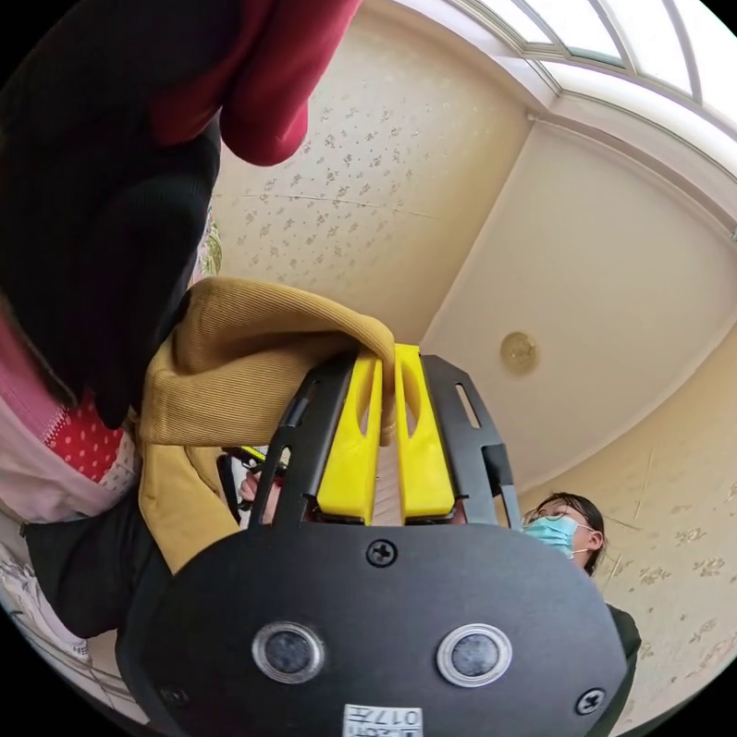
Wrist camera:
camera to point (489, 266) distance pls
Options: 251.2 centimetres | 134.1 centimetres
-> 251.2 centimetres
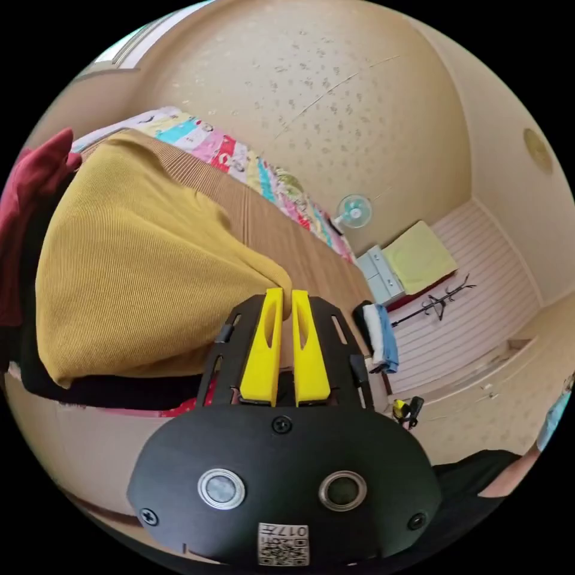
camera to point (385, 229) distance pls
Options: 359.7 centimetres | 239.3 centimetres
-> 239.3 centimetres
